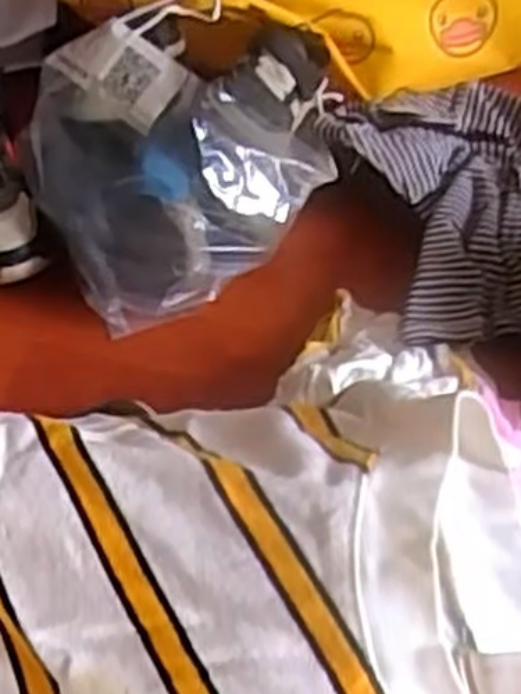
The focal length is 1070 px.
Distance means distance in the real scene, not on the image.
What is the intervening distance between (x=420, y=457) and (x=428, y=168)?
2.225 ft

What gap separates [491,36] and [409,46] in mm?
84

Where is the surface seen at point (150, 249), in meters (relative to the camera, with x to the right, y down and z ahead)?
(-0.087, -0.077, 0.844)

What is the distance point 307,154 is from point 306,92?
61 mm

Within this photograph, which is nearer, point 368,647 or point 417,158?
point 368,647

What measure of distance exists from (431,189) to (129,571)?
0.69 metres

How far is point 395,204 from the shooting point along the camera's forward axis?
0.92 m

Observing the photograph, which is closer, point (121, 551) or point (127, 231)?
point (121, 551)

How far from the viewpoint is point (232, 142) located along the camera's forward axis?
0.84 m

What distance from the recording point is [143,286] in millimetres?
846

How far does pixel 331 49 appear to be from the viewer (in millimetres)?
983

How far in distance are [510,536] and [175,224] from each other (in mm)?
608

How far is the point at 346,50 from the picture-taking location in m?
1.00

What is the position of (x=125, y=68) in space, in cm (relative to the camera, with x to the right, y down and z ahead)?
(-10.6, -21.7, 85.0)

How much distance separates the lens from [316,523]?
26.4 cm

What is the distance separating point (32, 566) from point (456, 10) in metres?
0.86

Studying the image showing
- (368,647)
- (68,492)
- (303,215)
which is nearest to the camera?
(368,647)

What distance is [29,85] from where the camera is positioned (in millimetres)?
1078

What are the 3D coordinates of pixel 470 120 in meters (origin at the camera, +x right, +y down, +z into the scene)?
(0.181, -0.195, 0.957)

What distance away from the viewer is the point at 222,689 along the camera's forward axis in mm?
248

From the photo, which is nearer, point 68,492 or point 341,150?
point 68,492

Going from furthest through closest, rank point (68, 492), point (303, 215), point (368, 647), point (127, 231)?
point (303, 215) > point (127, 231) > point (68, 492) > point (368, 647)

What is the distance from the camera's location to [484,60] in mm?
1053
